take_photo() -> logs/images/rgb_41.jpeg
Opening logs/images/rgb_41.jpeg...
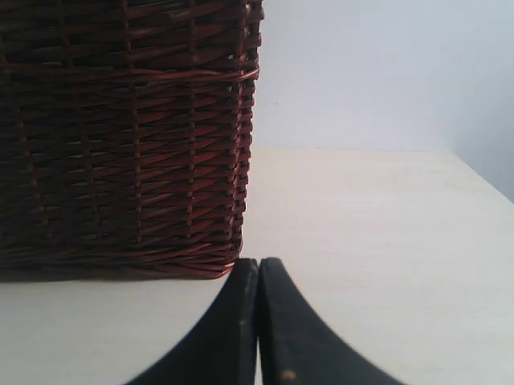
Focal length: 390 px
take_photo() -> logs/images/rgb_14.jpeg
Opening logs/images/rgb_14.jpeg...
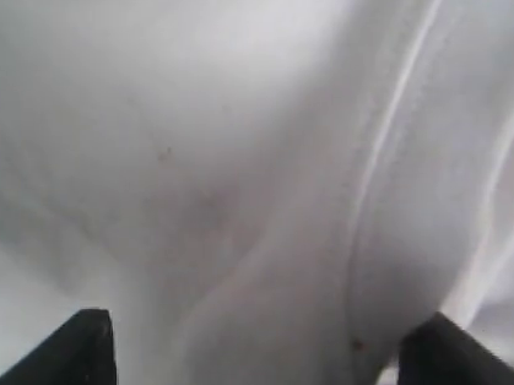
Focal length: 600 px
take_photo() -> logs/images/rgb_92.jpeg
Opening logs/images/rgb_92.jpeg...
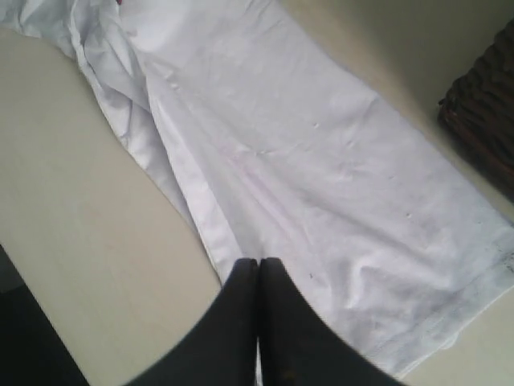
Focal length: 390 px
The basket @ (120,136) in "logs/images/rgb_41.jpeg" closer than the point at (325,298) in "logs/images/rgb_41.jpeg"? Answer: Yes
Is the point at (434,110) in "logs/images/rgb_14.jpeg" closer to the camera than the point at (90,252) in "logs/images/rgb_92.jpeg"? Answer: Yes
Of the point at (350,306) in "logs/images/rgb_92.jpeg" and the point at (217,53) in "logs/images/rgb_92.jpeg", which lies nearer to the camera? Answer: point at (350,306) in "logs/images/rgb_92.jpeg"
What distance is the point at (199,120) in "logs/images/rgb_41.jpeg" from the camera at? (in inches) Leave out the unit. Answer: 11.8
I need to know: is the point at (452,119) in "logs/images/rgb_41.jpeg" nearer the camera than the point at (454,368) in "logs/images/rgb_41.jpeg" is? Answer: No
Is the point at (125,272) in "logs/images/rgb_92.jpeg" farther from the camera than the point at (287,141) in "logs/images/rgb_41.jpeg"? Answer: No
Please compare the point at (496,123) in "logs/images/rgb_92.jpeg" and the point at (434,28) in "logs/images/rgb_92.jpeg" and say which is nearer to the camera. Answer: point at (496,123) in "logs/images/rgb_92.jpeg"
